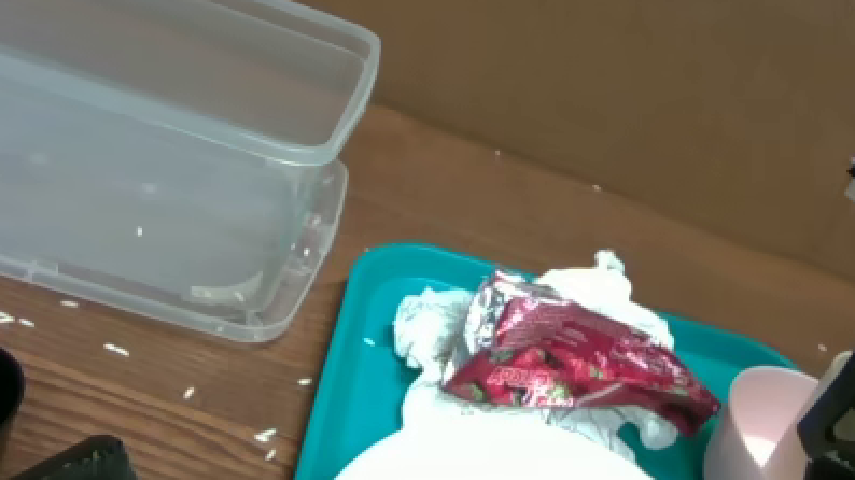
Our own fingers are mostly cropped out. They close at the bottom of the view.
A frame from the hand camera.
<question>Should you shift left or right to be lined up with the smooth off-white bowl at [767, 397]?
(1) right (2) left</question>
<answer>1</answer>
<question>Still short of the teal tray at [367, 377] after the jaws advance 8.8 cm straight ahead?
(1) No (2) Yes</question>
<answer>2</answer>
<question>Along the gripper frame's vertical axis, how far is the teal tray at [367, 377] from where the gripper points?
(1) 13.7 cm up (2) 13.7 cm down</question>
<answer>2</answer>
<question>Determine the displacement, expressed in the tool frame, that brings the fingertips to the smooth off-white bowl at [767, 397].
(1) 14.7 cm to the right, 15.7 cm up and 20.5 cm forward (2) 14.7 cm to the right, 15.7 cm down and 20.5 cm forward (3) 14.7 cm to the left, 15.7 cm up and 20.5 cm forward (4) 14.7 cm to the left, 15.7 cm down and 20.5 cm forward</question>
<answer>2</answer>
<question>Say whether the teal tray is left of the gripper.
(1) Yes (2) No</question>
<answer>1</answer>
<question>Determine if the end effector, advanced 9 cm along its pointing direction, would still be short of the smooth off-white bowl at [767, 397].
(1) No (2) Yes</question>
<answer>2</answer>
